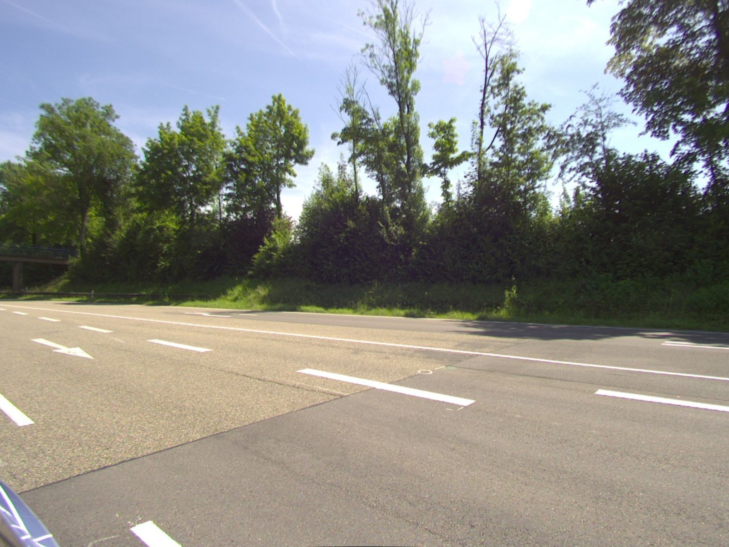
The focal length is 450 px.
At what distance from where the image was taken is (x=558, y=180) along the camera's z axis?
768 inches

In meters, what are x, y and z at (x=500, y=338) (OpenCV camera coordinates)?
(3.11, 1.44, 10.37)

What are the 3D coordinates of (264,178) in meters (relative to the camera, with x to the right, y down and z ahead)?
(-8.29, -7.64, 37.70)

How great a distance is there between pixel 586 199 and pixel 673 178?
3.54 meters

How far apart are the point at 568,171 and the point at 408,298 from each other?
894 centimetres

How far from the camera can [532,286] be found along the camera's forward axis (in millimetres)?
19057

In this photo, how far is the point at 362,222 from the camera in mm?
27706

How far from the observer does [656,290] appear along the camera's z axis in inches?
622

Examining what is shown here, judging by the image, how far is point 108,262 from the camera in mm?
46969

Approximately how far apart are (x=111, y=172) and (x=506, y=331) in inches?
1970

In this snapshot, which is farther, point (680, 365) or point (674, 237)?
point (674, 237)

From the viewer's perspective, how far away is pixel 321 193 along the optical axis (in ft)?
98.4

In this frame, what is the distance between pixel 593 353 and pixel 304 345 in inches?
227

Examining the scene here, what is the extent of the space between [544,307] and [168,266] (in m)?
32.7

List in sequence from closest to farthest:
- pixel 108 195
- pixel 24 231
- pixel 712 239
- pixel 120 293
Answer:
pixel 712 239 → pixel 120 293 → pixel 108 195 → pixel 24 231

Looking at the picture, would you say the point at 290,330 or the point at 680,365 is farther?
the point at 290,330

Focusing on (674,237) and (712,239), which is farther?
(674,237)

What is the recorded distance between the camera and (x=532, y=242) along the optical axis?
19584 mm

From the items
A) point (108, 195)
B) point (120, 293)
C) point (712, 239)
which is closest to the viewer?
point (712, 239)

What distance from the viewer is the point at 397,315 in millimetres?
18620

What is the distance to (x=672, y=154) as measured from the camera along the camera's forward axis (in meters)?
16.1

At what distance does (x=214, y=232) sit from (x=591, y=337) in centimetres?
3140

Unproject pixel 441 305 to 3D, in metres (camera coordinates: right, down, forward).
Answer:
(3.49, 1.41, 20.58)
